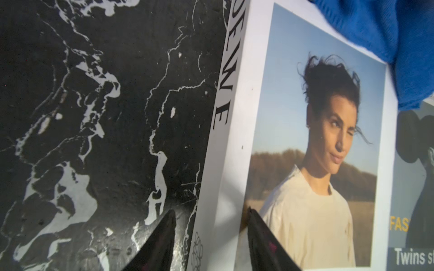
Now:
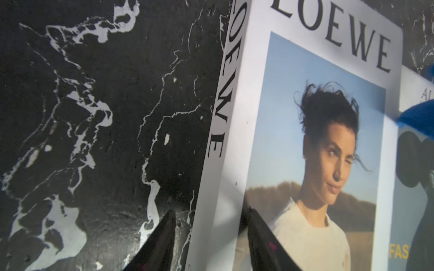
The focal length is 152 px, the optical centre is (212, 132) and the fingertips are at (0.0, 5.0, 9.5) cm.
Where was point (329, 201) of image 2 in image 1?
[331, 170]
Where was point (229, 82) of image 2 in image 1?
[232, 55]
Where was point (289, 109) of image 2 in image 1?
[292, 79]
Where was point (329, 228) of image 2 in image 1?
[332, 196]
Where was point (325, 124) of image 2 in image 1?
[327, 95]
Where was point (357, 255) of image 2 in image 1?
[359, 224]
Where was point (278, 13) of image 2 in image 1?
out of view
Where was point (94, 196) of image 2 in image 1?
[104, 165]
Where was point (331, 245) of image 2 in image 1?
[333, 213]
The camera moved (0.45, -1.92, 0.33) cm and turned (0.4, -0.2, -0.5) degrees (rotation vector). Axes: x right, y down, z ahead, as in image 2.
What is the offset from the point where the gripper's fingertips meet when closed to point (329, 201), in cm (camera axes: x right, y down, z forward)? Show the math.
Same point in image 1: (331, 170)
Lens distortion: small, but non-square pixels can throw off triangulation
Depth by eye ≈ 11.1 cm
Right of the camera ≈ 8.5 cm
Down from the camera ≈ 4.7 cm
Offset = (right, down, depth) − fingertips = (8.5, 4.7, 11.1) − (0.0, 5.0, 9.5) = (8.5, -0.3, 1.6) cm
Between the fingers? no
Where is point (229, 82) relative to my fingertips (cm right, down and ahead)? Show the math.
Same point in image 1: (232, 55)
Lens distortion: small, but non-square pixels can throw off triangulation
Depth by eye ≈ 10.8 cm
Right of the camera ≈ 1.1 cm
Down from the camera ≈ -3.4 cm
Offset = (right, down, depth) − fingertips = (1.1, -3.4, 10.8) − (0.0, 5.0, 9.5) = (1.1, -8.4, 1.3) cm
Between the fingers? no
